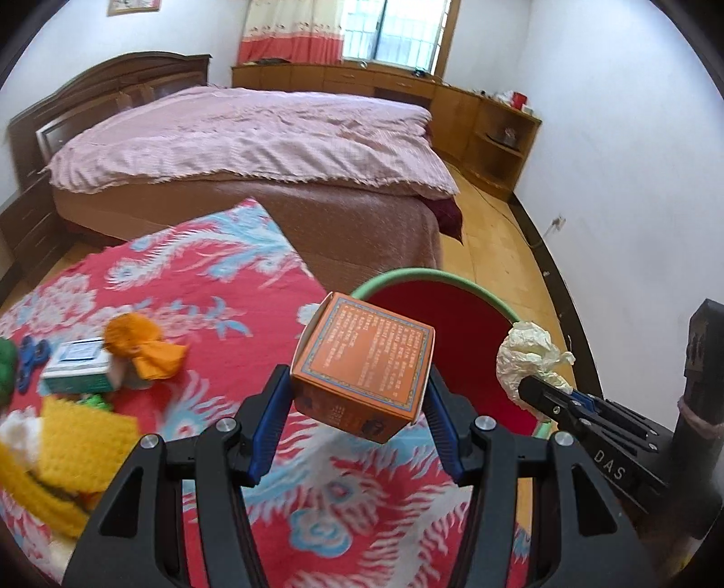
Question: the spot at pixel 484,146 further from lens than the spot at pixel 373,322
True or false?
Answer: true

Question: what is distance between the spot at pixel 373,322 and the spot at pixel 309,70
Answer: 3.192 metres

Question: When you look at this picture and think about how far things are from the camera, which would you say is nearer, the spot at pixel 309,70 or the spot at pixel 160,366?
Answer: the spot at pixel 160,366

